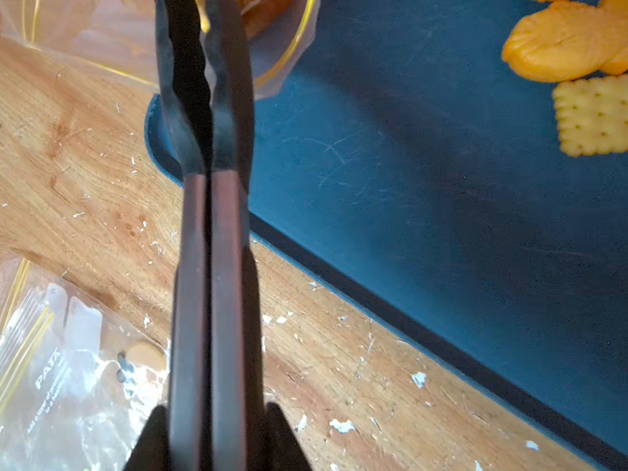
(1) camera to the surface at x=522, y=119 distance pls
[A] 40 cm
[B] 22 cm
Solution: B
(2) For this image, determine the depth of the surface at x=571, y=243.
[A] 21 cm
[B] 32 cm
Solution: A
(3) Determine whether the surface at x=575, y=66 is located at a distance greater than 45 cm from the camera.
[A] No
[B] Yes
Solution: A
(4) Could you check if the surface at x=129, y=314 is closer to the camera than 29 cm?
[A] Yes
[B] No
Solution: A
